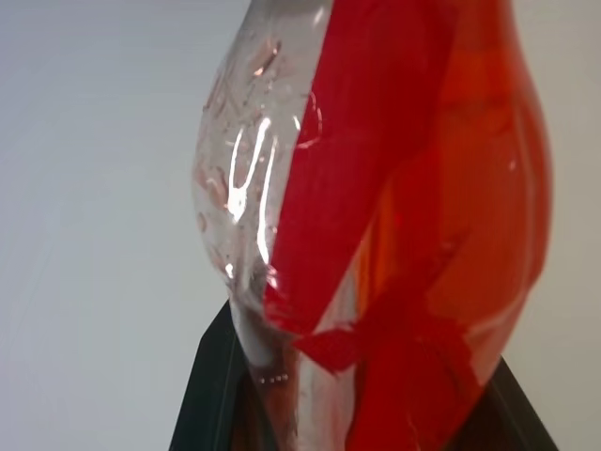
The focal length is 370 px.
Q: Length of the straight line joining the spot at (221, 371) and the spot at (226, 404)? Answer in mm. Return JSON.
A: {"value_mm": 6}
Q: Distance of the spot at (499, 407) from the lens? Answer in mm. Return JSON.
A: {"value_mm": 63}
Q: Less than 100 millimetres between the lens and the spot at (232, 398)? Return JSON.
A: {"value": true}
